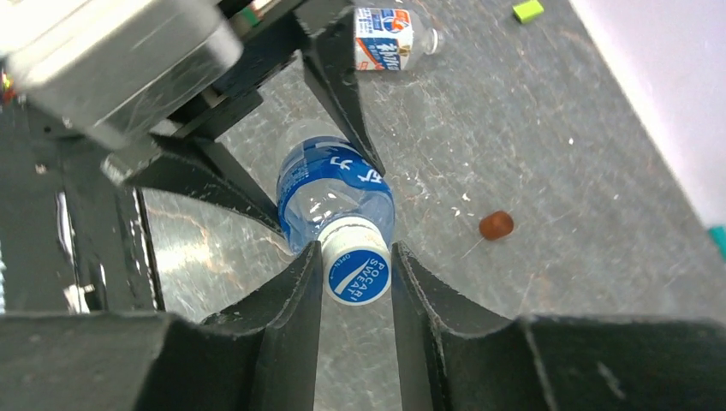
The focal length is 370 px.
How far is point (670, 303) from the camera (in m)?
0.47
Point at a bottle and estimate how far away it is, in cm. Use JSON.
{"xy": [343, 203], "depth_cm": 17.9}
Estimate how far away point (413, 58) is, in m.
0.47
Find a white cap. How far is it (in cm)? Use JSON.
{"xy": [356, 254], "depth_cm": 13.9}
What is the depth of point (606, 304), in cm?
45.0
